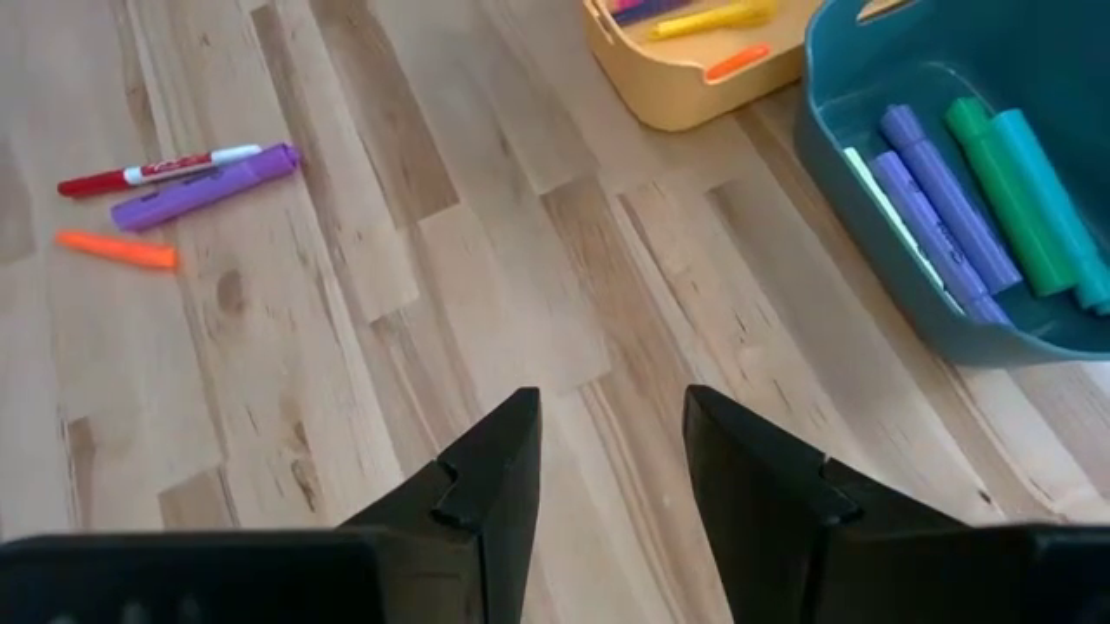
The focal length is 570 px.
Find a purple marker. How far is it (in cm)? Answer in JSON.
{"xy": [141, 214], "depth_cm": 35.7}
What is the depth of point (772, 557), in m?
0.070
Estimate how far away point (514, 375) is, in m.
0.315
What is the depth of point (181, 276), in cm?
35.4
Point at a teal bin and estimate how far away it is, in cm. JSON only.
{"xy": [1015, 52], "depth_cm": 31.5}
